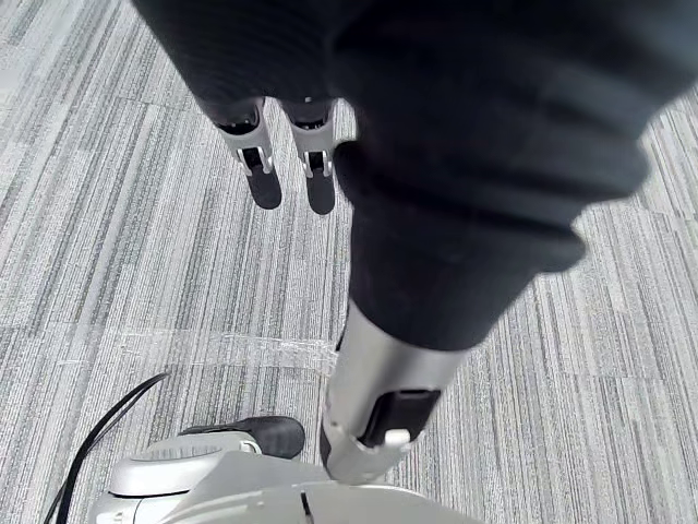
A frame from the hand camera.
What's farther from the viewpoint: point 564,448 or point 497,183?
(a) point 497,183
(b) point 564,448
b
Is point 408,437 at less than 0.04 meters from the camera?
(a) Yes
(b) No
b
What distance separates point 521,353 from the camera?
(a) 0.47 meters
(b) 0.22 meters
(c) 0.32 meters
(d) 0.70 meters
d
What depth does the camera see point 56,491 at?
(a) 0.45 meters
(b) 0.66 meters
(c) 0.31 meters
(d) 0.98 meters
a
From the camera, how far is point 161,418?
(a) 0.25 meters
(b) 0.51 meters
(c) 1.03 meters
b
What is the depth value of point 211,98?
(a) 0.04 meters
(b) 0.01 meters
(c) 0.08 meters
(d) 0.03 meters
c
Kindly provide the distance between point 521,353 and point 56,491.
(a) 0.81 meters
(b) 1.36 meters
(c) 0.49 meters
a
